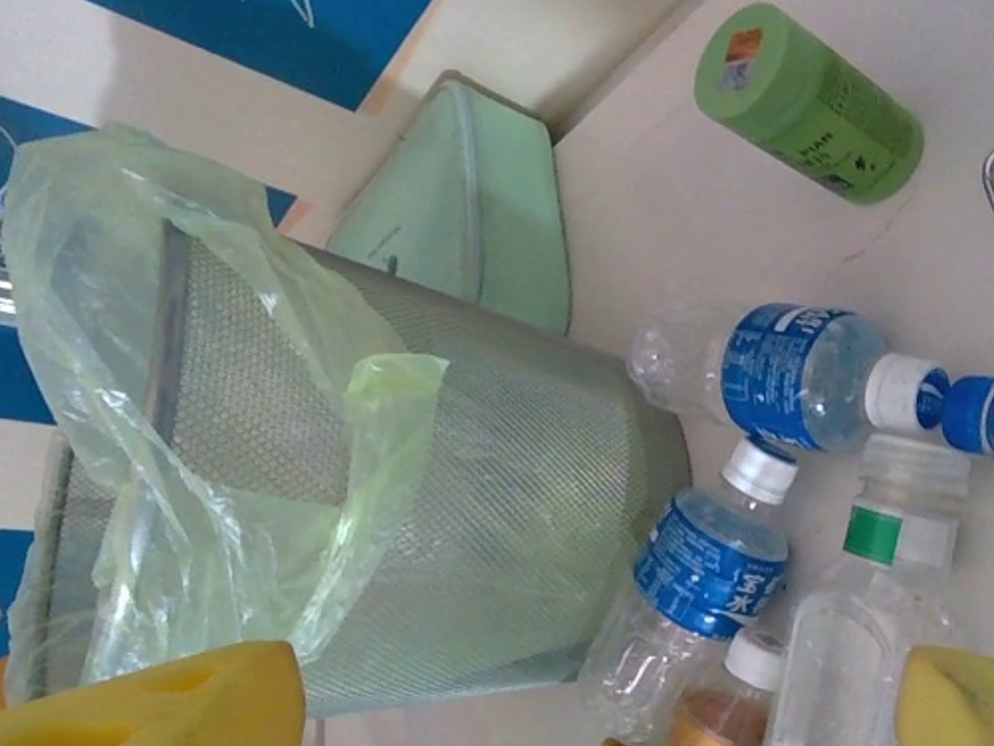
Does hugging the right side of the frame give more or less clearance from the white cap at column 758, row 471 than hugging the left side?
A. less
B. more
A

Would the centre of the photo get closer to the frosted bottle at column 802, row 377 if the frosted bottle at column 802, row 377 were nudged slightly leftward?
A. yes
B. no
A

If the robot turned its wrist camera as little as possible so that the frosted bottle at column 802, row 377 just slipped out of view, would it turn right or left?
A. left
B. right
A

